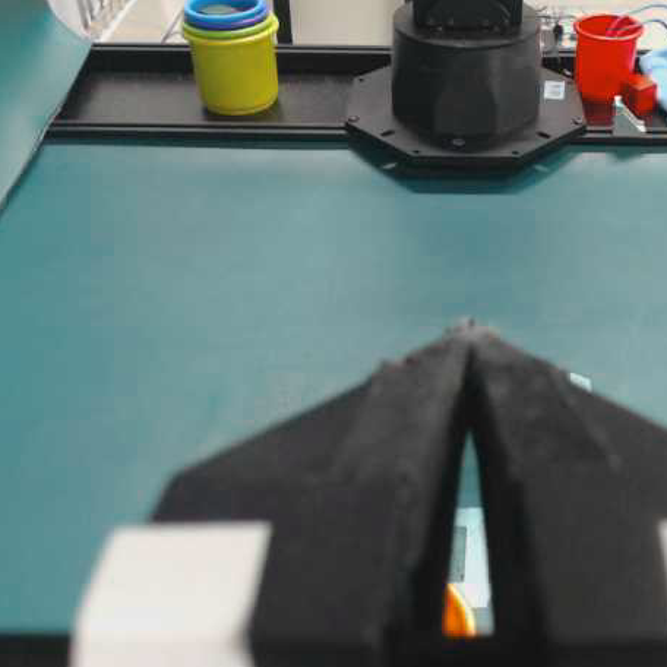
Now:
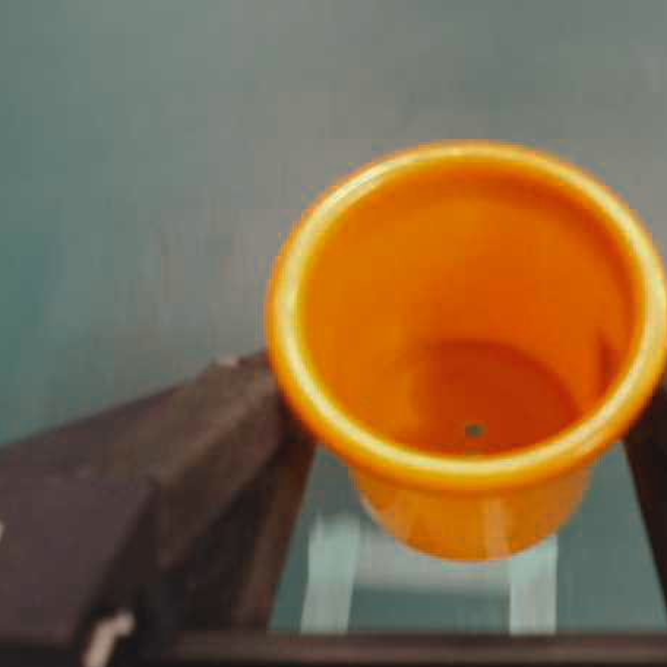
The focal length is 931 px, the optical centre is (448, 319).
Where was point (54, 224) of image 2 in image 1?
[230, 417]
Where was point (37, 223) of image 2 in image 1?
[221, 416]
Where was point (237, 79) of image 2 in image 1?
[322, 353]
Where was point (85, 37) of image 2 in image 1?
[239, 332]
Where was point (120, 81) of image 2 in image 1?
[260, 353]
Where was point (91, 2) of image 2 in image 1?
[241, 315]
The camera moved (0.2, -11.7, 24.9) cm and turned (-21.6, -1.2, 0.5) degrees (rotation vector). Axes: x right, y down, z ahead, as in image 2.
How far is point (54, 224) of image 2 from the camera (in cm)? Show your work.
In image 1: (230, 417)
Lens distortion: small
Corrected for the turn = (230, 417) rotated by (21.6, 1.2, -0.5) degrees = (243, 62)
Parallax in x = 243 - 54 = 189 px
Pixels from centre = 243 - 448 = -205 px
Depth = (focal length * move right - pixels from centre * move ahead) / parallax = (931 * 0.2 - (-205) * 24.9) / 189 = (186.2 - (-5104.5)) / 189 = 5290.7 / 189 = 28.0 cm
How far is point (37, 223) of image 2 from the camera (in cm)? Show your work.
In image 1: (221, 416)
Lens distortion: small
Corrected for the turn = (221, 416) rotated by (21.6, 1.2, -0.5) degrees = (234, 61)
Parallax in x = 234 - 37 = 197 px
Pixels from centre = 234 - 448 = -214 px
Depth = (focal length * move right - pixels from centre * move ahead) / parallax = (931 * 0.2 - (-214) * 24.9) / 197 = (186.2 - (-5328.6)) / 197 = 5514.8 / 197 = 28.0 cm
